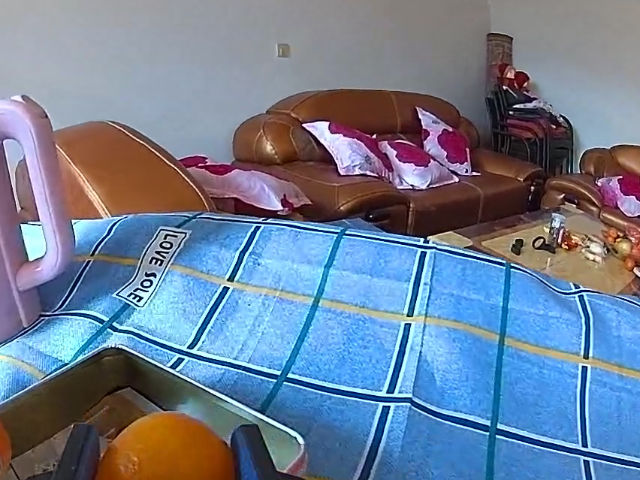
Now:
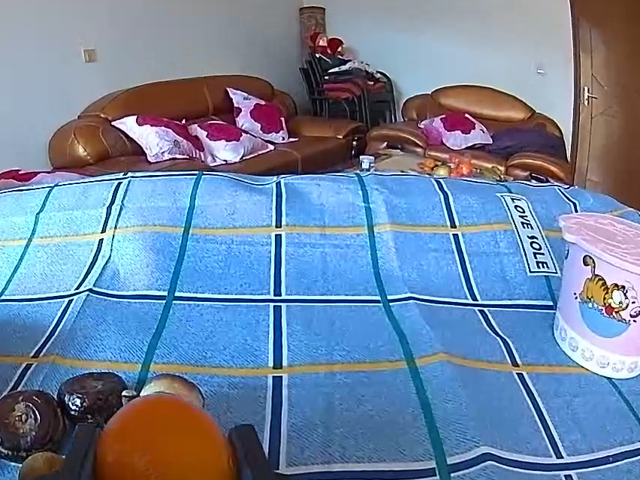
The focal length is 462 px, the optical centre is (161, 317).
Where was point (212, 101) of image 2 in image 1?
[400, 118]
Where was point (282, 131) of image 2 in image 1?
[466, 163]
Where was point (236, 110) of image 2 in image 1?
[424, 133]
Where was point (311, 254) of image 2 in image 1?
[609, 397]
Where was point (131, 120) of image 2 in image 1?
[323, 126]
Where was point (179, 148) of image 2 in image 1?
[370, 164]
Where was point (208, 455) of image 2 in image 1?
moved
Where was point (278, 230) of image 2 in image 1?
[585, 362]
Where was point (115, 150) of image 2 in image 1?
[303, 153]
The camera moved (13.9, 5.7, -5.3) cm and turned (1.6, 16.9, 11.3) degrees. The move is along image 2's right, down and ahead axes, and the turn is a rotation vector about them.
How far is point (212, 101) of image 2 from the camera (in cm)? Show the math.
Same point in image 1: (400, 118)
Lens distortion: too large to triangulate
Depth by eye ~ 282.1 cm
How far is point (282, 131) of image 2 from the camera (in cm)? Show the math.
Same point in image 1: (466, 163)
Lens distortion: too large to triangulate
Depth by eye ~ 282.0 cm
